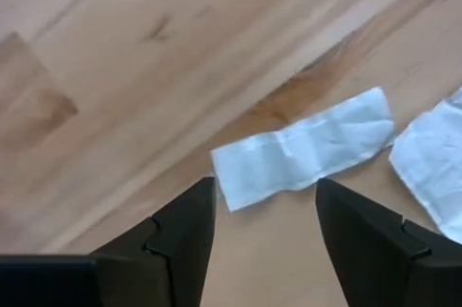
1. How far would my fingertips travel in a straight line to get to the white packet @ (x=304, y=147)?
3.8 centimetres
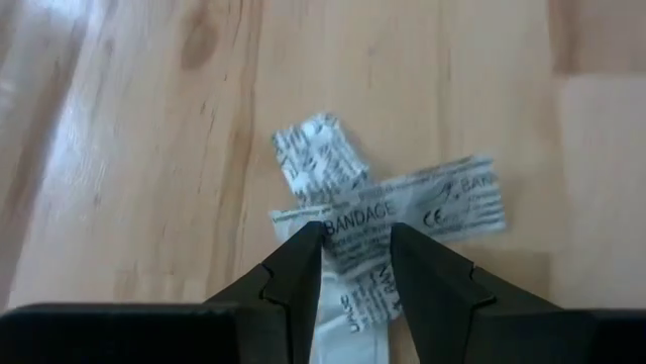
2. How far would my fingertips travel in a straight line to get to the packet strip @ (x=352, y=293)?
1.7 centimetres
